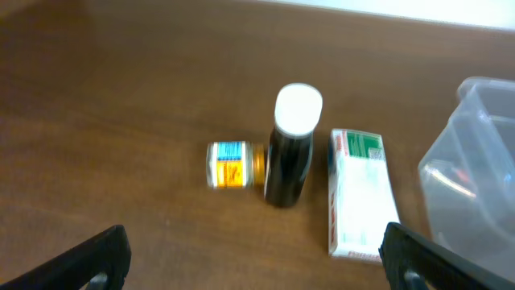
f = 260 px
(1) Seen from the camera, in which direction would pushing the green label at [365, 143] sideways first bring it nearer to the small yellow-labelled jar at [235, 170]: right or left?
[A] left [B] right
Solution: A
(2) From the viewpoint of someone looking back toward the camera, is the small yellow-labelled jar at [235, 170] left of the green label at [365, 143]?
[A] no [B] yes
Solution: A
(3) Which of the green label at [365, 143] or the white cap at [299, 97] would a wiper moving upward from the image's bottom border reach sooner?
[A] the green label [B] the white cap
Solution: A
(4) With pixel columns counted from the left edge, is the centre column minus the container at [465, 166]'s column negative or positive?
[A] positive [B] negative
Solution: B
